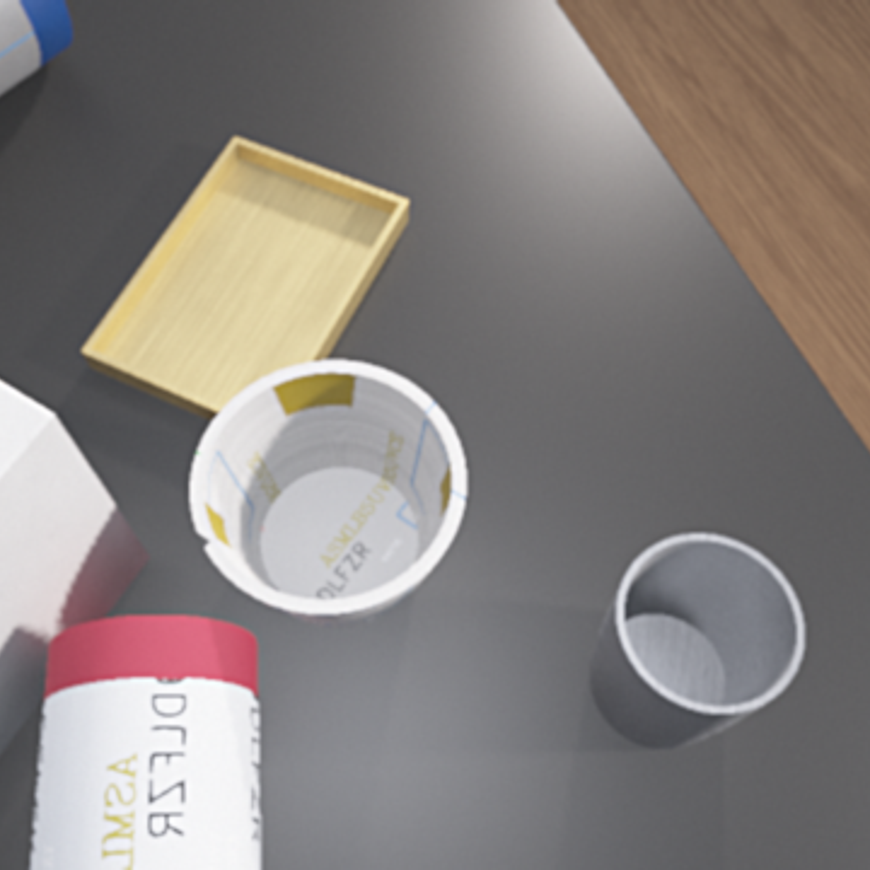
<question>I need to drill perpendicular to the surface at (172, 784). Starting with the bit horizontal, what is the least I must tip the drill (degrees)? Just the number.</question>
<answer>66</answer>
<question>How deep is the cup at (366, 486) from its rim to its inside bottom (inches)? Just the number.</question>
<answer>1.6</answer>
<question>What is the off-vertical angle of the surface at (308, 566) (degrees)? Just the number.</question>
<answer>90</answer>
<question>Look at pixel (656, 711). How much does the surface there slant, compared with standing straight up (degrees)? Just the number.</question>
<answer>1</answer>
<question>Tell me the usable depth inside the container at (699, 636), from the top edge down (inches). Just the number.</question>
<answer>2.1</answer>
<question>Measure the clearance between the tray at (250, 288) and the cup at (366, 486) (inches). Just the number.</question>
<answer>0.5</answer>
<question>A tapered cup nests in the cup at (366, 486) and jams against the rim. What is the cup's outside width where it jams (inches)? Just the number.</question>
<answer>2.5</answer>
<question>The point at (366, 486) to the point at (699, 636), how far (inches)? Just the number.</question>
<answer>4.1</answer>
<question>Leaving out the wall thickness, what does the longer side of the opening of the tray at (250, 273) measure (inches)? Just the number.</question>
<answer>3.7</answer>
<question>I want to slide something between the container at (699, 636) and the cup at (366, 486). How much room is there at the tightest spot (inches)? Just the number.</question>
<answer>1.6</answer>
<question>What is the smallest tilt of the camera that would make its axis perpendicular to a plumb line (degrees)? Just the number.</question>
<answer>63</answer>
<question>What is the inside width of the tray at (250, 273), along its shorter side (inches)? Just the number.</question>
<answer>2.5</answer>
